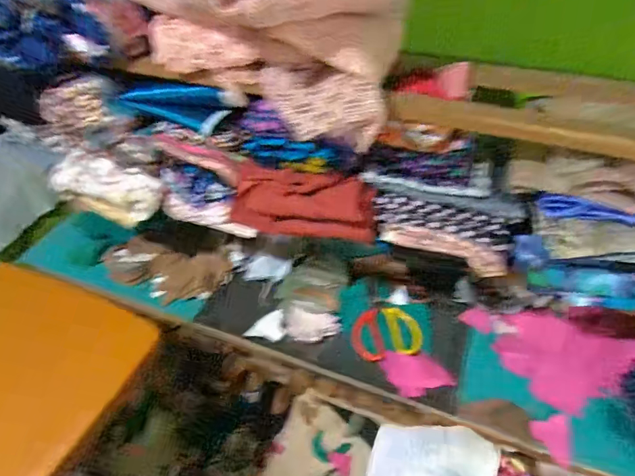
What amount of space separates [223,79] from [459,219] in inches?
16.02

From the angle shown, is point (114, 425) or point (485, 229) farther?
point (114, 425)

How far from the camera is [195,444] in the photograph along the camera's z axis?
1264 millimetres

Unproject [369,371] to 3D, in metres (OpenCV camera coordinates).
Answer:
(0.099, 0.252, 0.800)

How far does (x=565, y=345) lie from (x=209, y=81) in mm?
816

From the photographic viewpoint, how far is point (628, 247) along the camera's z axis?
1.761 feet

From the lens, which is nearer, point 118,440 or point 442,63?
point 442,63

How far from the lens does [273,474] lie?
4.273 ft

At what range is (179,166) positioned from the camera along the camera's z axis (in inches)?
29.57

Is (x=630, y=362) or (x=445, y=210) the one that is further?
(x=630, y=362)

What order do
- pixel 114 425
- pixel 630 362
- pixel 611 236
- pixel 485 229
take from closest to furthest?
pixel 611 236
pixel 485 229
pixel 630 362
pixel 114 425

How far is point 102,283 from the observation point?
116.7 centimetres

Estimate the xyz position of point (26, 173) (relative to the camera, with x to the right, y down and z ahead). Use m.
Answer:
(-0.786, -0.173, 1.136)

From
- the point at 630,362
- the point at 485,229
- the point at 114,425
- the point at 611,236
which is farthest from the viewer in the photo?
the point at 114,425

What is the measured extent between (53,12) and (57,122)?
21.3 cm

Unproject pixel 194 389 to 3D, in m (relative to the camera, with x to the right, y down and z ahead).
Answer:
(-0.377, 0.464, 1.290)

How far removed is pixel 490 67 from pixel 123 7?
54.7 centimetres

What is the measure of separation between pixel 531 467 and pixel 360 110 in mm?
765

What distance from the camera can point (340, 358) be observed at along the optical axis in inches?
32.39

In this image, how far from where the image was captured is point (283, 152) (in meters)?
0.63

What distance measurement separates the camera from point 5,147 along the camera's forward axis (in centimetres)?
105.0

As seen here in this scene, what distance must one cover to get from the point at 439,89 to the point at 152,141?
0.47 m

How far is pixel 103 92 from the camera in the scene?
0.70m
